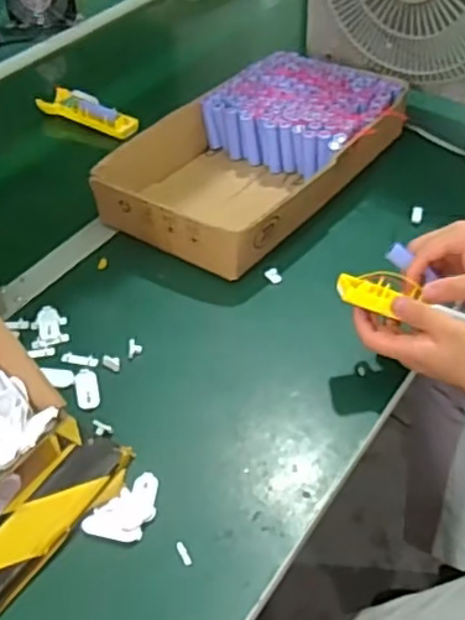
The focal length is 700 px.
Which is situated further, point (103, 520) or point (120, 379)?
point (120, 379)

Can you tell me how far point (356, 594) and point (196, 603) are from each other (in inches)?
32.25

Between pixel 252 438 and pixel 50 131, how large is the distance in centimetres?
69.7

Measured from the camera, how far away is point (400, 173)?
0.96 meters

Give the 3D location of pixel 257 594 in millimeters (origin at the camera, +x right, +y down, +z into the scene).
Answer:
(19, 220, 522)

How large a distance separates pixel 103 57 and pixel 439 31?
0.79 meters

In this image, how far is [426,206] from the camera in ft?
3.05

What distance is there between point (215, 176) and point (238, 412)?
0.40 meters

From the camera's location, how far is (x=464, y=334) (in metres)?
0.62

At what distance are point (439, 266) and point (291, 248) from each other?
19.5 centimetres

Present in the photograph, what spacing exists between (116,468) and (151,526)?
0.06 m

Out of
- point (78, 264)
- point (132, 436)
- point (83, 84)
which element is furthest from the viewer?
point (83, 84)

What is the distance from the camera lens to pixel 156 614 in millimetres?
508

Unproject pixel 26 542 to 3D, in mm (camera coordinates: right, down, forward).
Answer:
(-165, 187, 544)

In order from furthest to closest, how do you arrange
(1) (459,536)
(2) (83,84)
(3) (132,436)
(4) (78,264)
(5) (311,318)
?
1. (2) (83,84)
2. (1) (459,536)
3. (4) (78,264)
4. (5) (311,318)
5. (3) (132,436)

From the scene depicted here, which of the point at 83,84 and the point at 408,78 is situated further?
the point at 83,84

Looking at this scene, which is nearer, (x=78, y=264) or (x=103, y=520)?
(x=103, y=520)

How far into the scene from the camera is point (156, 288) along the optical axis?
791 mm

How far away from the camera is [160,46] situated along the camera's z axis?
5.559ft

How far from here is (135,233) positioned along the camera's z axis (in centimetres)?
84.0

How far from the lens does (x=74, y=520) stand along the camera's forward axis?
561 mm

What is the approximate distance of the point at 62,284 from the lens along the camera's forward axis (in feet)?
2.61

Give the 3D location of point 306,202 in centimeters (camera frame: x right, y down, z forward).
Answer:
(8.7, -12.5, 85.3)
